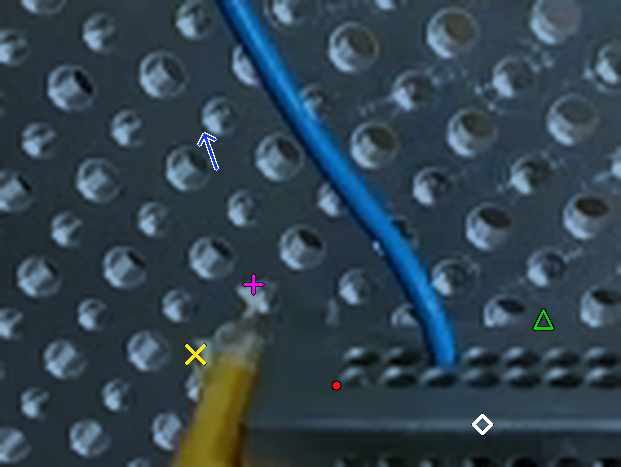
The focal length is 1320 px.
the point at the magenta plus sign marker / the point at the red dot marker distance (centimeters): 15.4
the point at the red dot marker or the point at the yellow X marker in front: point at the red dot marker
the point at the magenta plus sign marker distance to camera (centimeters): 28.2
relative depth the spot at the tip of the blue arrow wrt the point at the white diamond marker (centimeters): 15.1
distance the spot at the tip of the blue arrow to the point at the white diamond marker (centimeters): 16.0
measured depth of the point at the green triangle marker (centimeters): 26.7
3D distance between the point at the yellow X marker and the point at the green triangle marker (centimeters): 7.7
